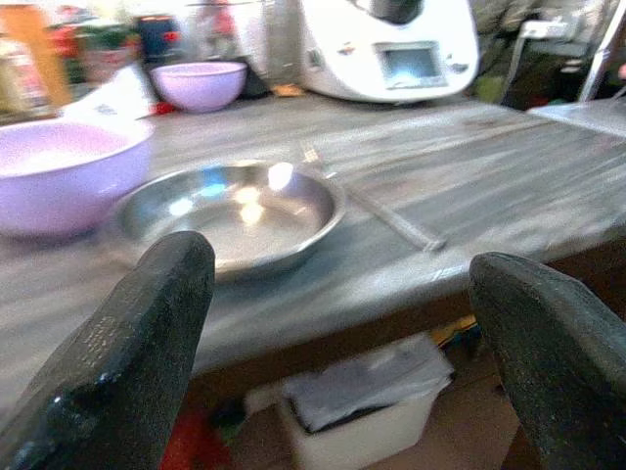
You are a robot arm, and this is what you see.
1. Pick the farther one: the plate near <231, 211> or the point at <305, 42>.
The point at <305, 42> sits farther back.
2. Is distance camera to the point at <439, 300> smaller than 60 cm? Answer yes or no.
Yes
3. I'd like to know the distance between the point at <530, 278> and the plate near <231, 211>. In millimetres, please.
Roughly 270 mm in a straight line.
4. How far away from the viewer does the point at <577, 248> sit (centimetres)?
About 30.7 cm.
